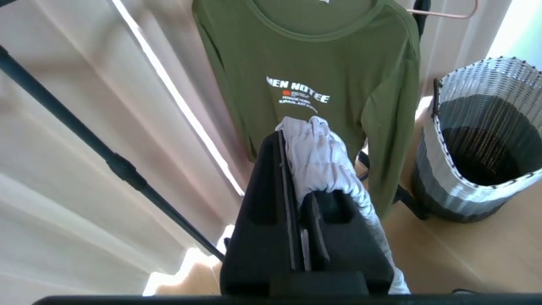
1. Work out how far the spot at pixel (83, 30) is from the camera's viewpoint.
497 millimeters.
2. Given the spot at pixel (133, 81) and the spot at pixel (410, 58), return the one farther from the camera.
The spot at pixel (133, 81).
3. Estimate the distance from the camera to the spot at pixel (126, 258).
1015 millimeters.
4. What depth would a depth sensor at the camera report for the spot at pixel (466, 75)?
954 millimeters.
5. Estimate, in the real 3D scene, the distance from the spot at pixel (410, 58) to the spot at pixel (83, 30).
554 millimeters.
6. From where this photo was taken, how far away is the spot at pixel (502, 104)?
994 millimeters.
